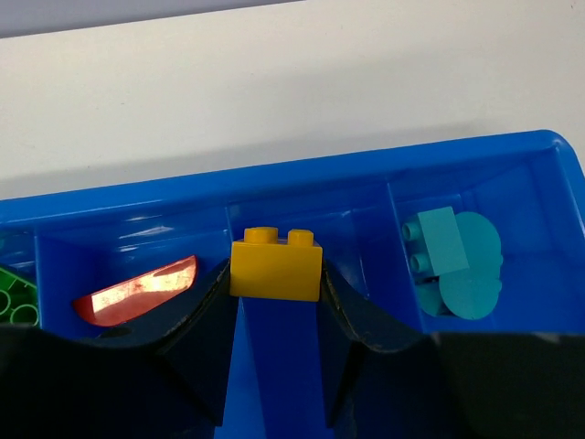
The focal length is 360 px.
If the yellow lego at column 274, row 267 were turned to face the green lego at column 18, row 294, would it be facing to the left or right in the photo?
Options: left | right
left
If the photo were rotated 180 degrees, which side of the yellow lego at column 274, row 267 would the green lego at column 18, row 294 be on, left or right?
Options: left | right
right
